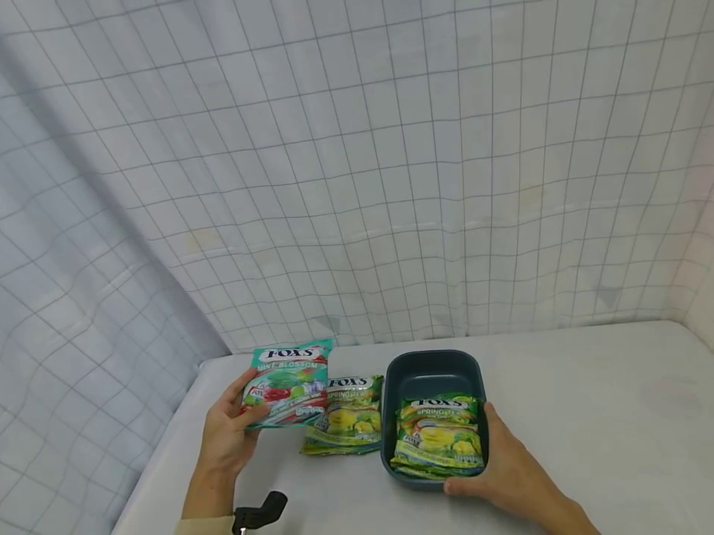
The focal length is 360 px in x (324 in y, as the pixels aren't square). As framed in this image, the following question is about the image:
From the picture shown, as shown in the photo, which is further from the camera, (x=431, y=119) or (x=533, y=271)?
(x=533, y=271)

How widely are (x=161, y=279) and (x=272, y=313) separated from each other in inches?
8.73

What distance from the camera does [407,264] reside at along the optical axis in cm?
66.2

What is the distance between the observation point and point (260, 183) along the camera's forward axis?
581mm

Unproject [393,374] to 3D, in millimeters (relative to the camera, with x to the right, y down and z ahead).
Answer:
(66, 212, 630)

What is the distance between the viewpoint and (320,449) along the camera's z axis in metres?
0.59

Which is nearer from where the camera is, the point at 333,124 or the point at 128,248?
the point at 333,124

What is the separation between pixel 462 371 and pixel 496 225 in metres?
0.29

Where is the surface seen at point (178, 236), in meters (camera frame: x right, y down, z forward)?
(-0.309, -0.061, 0.653)

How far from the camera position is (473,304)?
0.70m

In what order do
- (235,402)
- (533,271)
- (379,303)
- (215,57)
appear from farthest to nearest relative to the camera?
1. (379,303)
2. (533,271)
3. (235,402)
4. (215,57)

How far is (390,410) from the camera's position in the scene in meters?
0.60

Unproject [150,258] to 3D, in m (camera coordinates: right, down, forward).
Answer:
(-0.387, -0.020, 0.712)

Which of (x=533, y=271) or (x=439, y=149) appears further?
(x=533, y=271)

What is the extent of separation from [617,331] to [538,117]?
1.643 feet

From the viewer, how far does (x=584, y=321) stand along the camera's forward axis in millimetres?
703

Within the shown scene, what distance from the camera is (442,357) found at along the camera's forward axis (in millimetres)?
628

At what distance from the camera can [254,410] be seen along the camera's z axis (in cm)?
52.7

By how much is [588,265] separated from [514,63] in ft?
1.37

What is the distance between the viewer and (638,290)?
0.65 m

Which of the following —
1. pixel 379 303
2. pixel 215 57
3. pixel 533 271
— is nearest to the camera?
pixel 215 57

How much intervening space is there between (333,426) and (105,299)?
0.45 meters

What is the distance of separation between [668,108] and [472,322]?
19.71 inches
